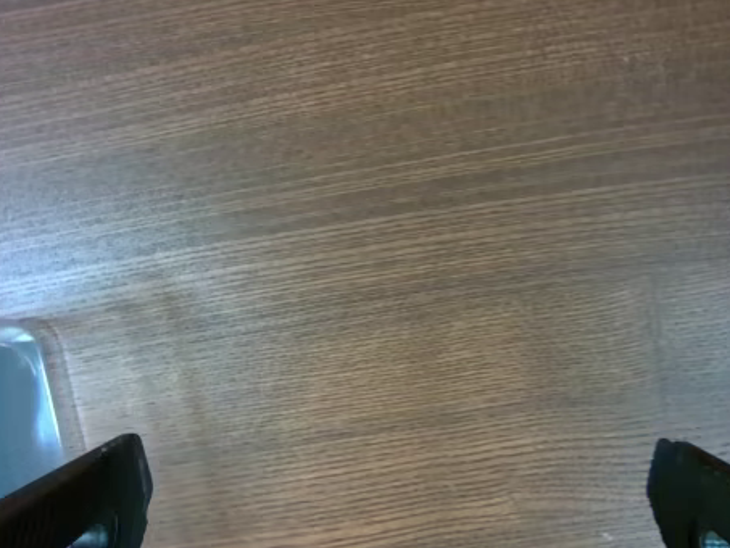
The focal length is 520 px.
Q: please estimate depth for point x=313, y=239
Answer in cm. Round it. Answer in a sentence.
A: Point x=313, y=239 lies at roughly 25 cm from the camera.
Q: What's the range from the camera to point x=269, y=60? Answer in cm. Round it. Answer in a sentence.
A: Seen from the camera, point x=269, y=60 lies at a depth of 26 cm.
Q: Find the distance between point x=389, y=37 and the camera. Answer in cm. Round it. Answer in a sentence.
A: The distance between the lens and point x=389, y=37 is 25 cm.
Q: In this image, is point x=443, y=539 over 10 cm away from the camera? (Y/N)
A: Y
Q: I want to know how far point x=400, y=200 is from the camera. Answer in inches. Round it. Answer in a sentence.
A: Along the camera's viewing axis, point x=400, y=200 is 10 in out.
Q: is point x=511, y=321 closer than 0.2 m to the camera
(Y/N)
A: N
